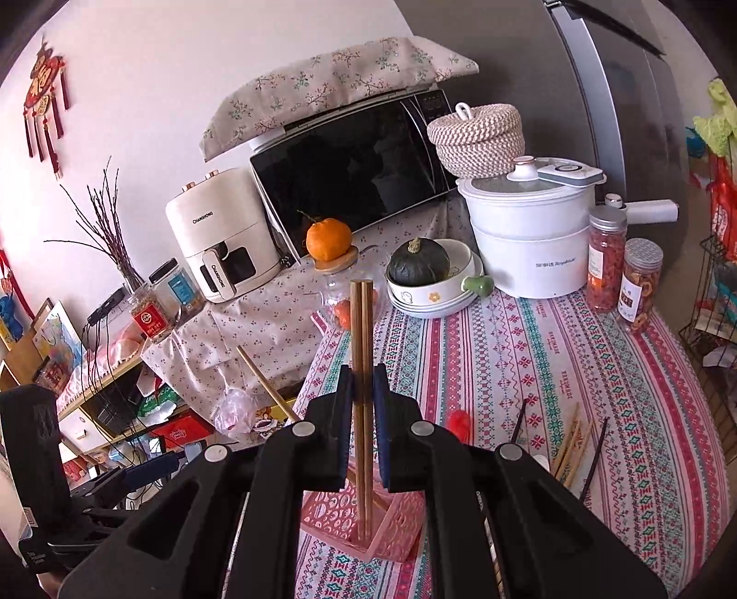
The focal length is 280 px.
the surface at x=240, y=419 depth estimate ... 61.6 centimeters
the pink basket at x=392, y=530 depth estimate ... 16.0 centimeters
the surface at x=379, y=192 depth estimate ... 57.6 centimeters
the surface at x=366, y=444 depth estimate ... 12.3 centimeters
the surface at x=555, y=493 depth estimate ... 4.6 centimeters
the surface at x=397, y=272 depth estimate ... 45.4 centimeters
